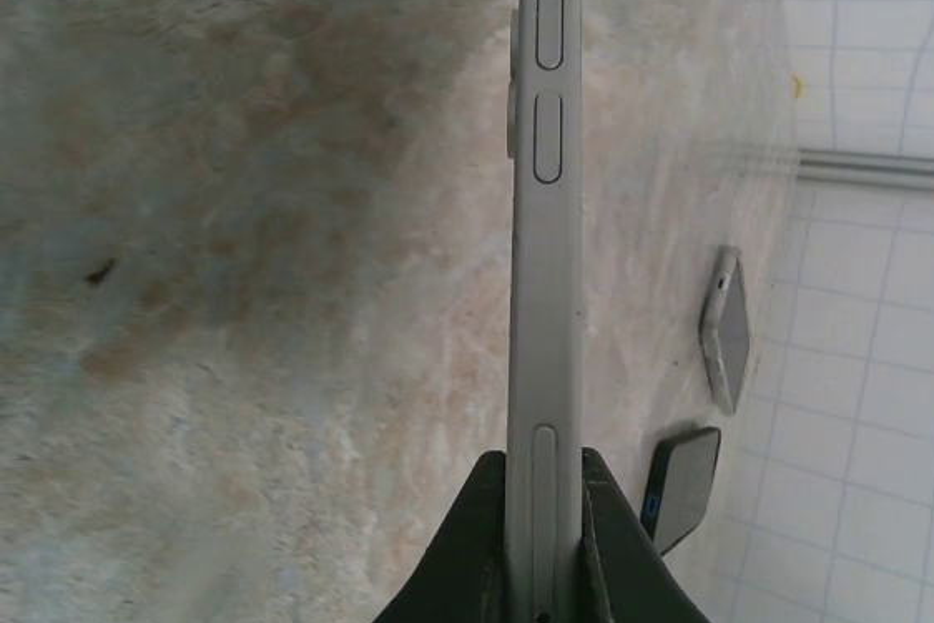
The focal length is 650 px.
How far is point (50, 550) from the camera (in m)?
0.093
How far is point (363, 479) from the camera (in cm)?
15.2
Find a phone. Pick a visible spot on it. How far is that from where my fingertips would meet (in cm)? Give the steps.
Where the fingertips would meet: at (539, 484), depth ≈ 9.6 cm
Phone: at (685, 457), depth ≈ 41.6 cm
Ahead = object depth − fingertip depth = 41.6 − 9.6 = 32.0 cm
Right of the fingertips ≈ 9.8 cm
Down from the fingertips ≈ 9.3 cm
Total distance = √(ahead² + right² + down²) = √(32.0² + 9.8² + 9.3²) = 34.7 cm
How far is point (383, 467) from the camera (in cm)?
15.8
